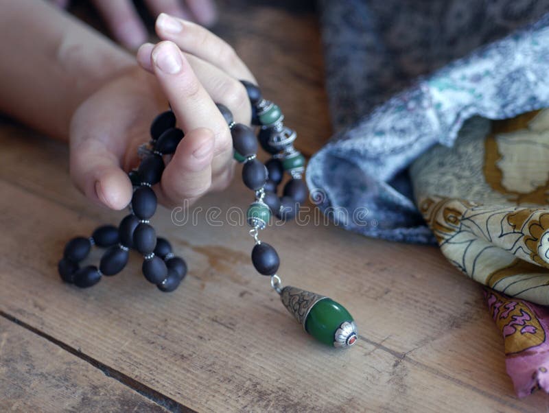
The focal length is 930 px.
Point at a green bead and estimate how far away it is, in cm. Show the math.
Location: (326, 320)
Endpoints: (314, 337), (338, 304)
Apparent span = sqrt((338 - 314)^2 + (337 - 304)^2) = 41 px
True span: about 1.9 cm
Depth = focal length * true span / apparent span = 930 * 1.9 / 41 = 43.1 cm
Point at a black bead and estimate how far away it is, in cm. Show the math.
Location: (144, 202)
Endpoints: (144, 186), (144, 219)
Apparent span = 219 - 186 = 33 px
True span: about 1.6 cm
Depth = focal length * true span / apparent span = 930 * 1.6 / 33 = 45.1 cm
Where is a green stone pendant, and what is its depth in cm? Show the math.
Location: (320, 317)
Endpoints: (282, 289), (355, 341)
Apparent span = sqrt((355 - 282)^2 + (341 - 289)^2) = 90 px
True span: about 4.2 cm
Depth = focal length * true span / apparent span = 930 * 4.2 / 90 = 43.4 cm
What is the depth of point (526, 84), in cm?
48.9
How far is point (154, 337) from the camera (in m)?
0.448
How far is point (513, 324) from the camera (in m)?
0.430
